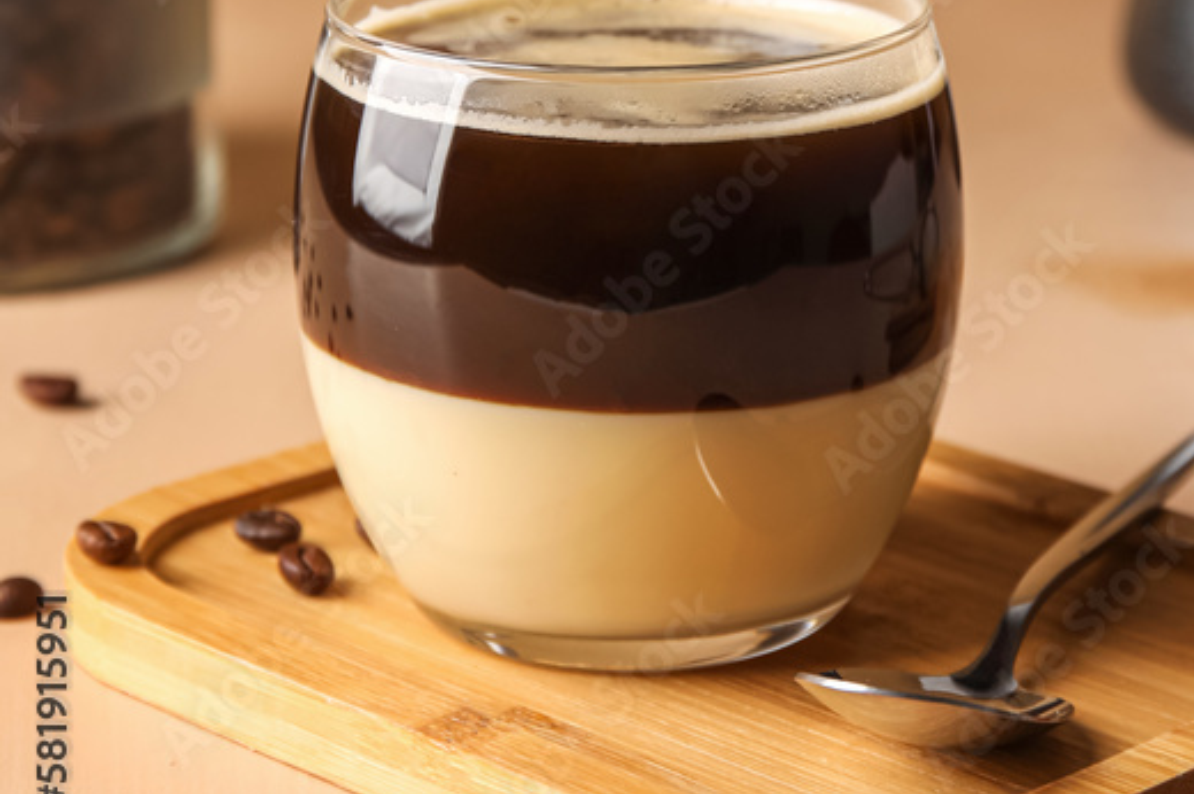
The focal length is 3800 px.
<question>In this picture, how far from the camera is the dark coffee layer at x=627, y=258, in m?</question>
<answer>Approx. 0.473 metres.</answer>
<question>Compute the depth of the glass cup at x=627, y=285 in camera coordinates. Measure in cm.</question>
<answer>Approx. 47.3 centimetres.</answer>
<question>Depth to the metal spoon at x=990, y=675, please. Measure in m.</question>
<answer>Approx. 0.486 metres.</answer>
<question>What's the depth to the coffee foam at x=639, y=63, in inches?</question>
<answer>Approx. 20.1 inches.</answer>
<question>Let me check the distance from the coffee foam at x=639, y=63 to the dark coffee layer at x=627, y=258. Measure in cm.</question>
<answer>Approx. 4.5 centimetres.</answer>
